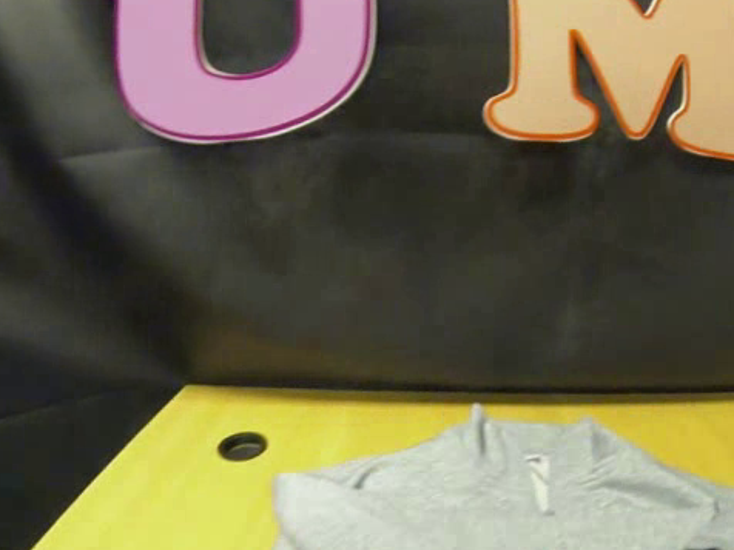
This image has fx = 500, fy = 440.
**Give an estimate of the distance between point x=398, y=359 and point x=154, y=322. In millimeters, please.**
Looks like 289 millimeters.

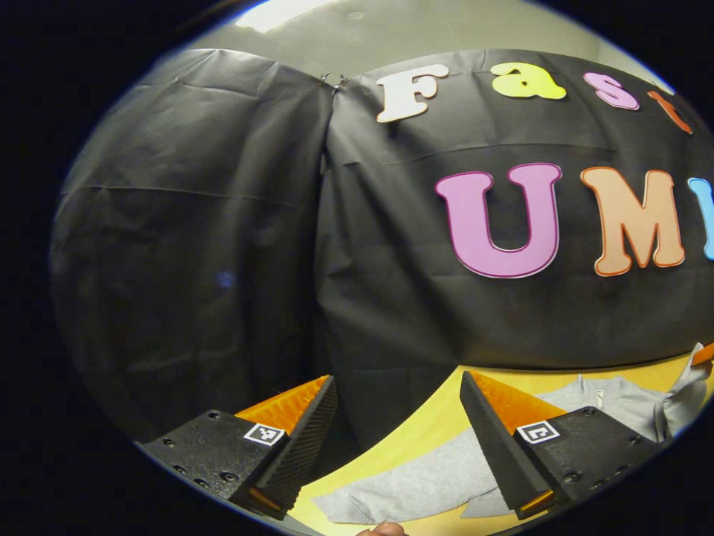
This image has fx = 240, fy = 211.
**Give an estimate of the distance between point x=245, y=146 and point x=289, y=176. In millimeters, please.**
Looks like 167 millimeters.

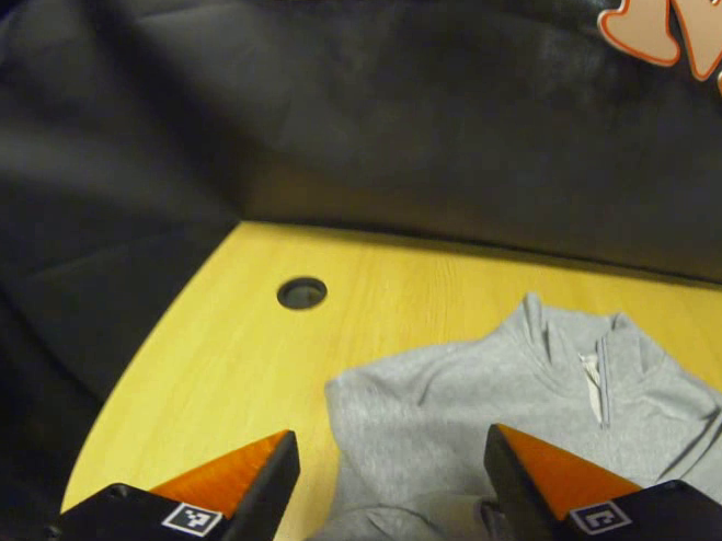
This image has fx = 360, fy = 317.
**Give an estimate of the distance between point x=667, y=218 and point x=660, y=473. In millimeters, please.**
Looks like 334 millimeters.

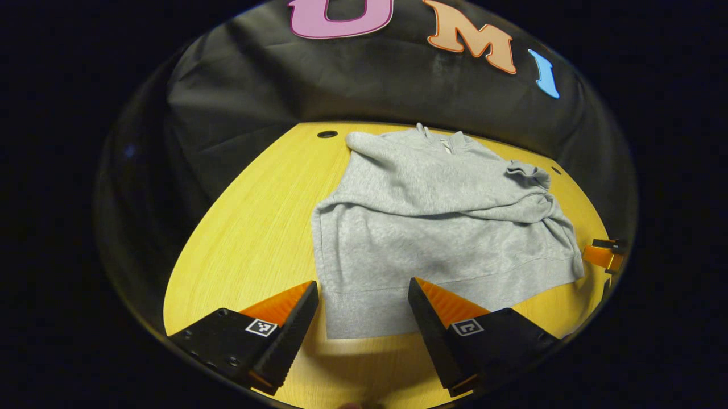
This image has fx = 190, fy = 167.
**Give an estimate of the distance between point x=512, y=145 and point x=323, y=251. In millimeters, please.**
Looks like 731 millimeters.

